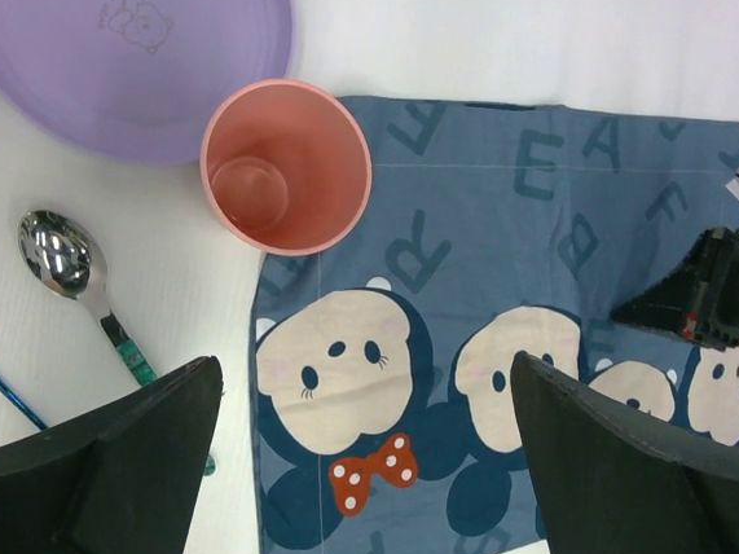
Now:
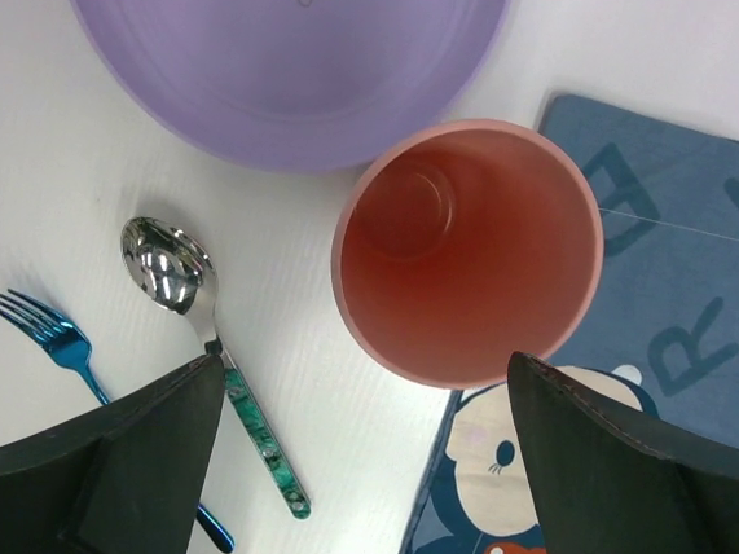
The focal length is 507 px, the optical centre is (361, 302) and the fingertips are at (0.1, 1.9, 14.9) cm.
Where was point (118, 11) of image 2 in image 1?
[0, 57]
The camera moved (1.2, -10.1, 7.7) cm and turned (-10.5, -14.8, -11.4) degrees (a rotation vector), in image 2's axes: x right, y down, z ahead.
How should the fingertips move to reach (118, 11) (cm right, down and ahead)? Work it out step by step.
In image 1: (0, 57)
Lens distortion: small
Corrected for the turn = (0, 57) rotated by (10.5, 14.8, 11.4) degrees = (201, -84)
Disparity in y = -84 - 11 = -95 px
Pixels from centre = -84 - 302 = -386 px
Depth = (focal length * move down - pixels from centre * move ahead) / disparity = (507 * (-10.1) - (-386) * 7.7) / (-95) = (-5120.7 - (-2972.2)) / (-95) = -2148.5 / (-95) = 22.6 cm
Right of the camera: about -11.0 cm
Down from the camera: about -13.2 cm
Offset = (right, down, depth) - fingertips = (-11.0, -13.2, 22.6) - (0.1, 1.9, 14.9) = (-11.1, -15.1, 7.7) cm
Would the fingertips close on that exact spot? no
